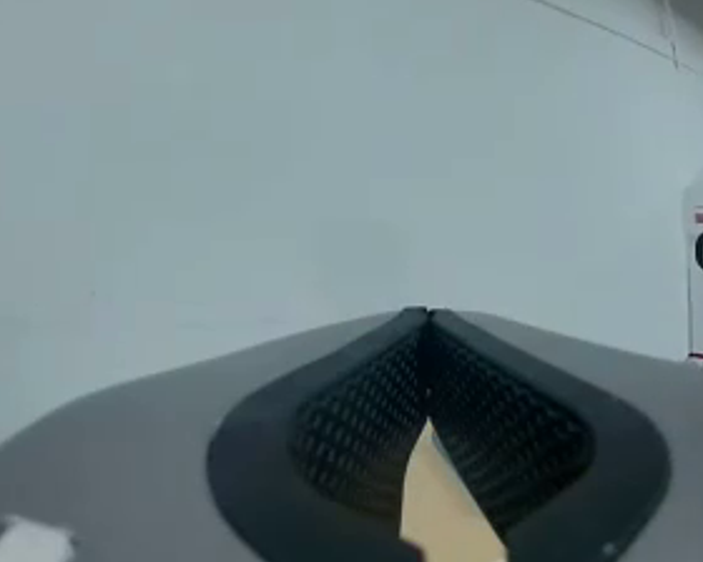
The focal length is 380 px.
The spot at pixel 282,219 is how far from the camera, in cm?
92.6
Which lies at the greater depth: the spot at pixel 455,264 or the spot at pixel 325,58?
spot at pixel 455,264
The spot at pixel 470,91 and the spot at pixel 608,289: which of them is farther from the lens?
spot at pixel 608,289
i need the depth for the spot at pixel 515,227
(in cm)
117.0
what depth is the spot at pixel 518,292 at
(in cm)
120.1
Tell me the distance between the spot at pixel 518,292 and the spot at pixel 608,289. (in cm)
52.9
